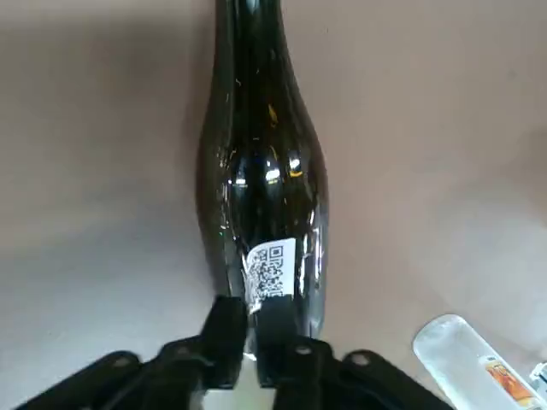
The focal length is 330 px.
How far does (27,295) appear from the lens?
0.237m

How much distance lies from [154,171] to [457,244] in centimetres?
35.2

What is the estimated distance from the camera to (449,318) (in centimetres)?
47.9

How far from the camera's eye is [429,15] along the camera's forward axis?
0.232m

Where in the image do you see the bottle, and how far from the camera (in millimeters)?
(261, 183), 177 millimeters

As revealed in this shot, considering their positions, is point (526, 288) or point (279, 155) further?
point (526, 288)

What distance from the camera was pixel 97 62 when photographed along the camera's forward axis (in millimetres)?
180

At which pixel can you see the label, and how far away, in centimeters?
(270, 272), 19.0 centimeters

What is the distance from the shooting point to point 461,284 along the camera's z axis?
44.6 centimetres

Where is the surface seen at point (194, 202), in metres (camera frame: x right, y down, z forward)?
(-0.060, -0.004, 0.244)

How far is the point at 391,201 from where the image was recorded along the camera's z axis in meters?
0.316

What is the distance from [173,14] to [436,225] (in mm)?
318

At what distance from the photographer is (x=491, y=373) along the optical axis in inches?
15.96

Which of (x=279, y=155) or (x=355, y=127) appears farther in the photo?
(x=355, y=127)

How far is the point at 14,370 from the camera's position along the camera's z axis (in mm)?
267

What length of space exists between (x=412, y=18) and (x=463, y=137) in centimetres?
13.0

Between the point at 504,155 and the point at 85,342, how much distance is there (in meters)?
0.437

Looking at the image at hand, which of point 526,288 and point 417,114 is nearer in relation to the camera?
point 417,114

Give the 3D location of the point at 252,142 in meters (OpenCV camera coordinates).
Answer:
(-0.012, -0.035, 0.173)
